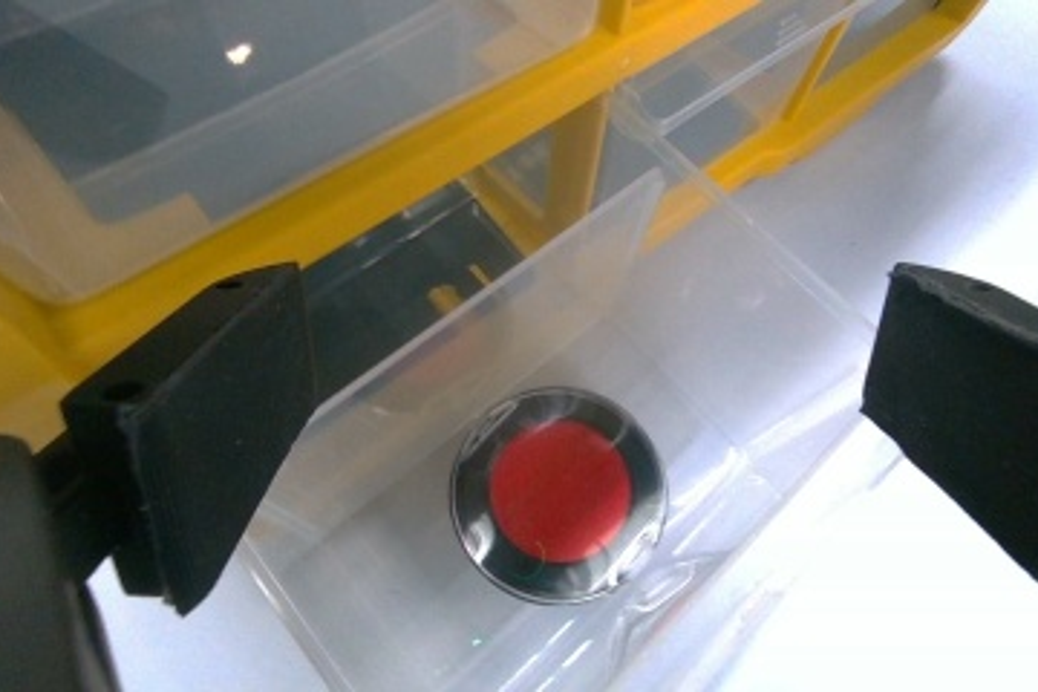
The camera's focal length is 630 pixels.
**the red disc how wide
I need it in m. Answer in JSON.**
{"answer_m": 0.04}

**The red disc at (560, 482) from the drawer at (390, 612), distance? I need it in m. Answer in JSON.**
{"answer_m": 0.07}

